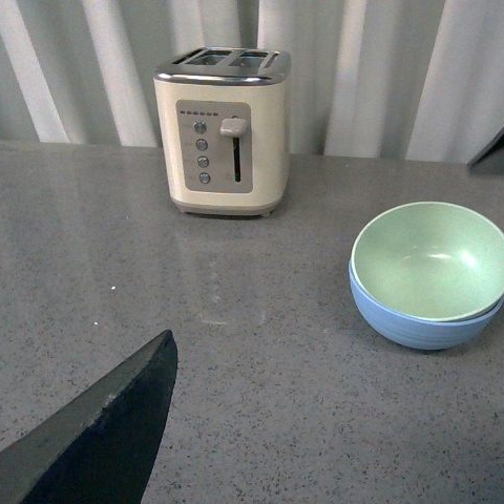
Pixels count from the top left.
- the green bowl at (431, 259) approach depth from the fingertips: 28.1 centimeters
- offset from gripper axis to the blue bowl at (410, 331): 7.2 centimeters right; 14.6 centimeters down
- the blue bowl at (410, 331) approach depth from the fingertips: 18.0 centimeters
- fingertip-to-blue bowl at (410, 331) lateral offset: 7.2 centimeters right
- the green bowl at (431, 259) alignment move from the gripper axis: 11.3 centimeters right; 14.0 centimeters down
